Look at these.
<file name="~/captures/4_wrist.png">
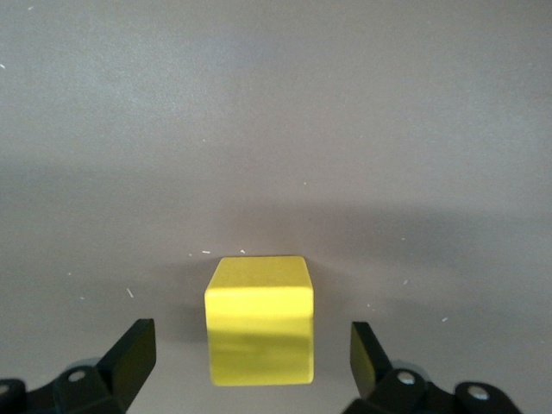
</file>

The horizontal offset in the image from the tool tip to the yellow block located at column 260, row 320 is 0.2 cm right.
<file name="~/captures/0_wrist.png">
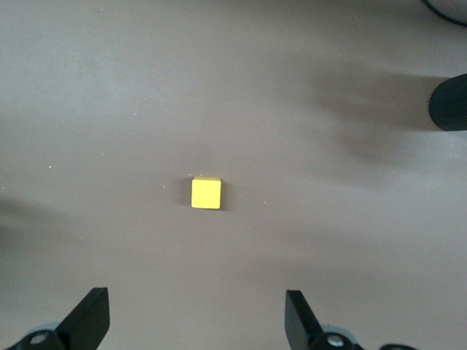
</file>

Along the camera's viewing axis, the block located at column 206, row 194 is 52.6 cm out.
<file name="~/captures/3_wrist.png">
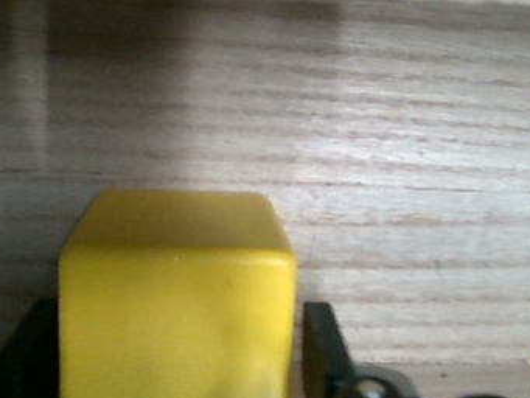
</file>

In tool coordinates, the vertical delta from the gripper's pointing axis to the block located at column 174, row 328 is 1.9 cm up.
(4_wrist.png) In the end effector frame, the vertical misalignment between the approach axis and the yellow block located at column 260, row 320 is 0.8 cm up.
